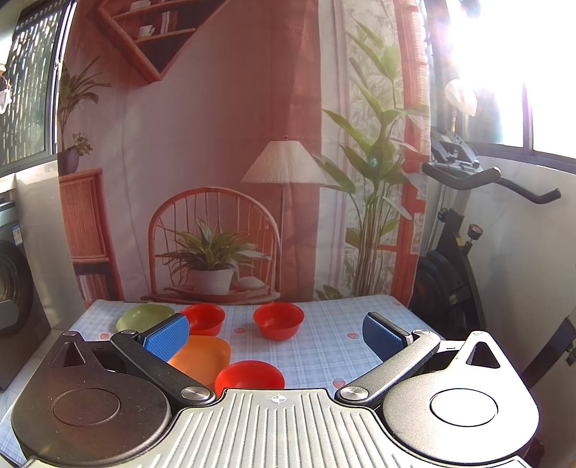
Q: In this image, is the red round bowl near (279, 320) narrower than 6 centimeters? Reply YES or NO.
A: NO
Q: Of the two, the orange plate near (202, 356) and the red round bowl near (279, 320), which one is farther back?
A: Looks like the red round bowl.
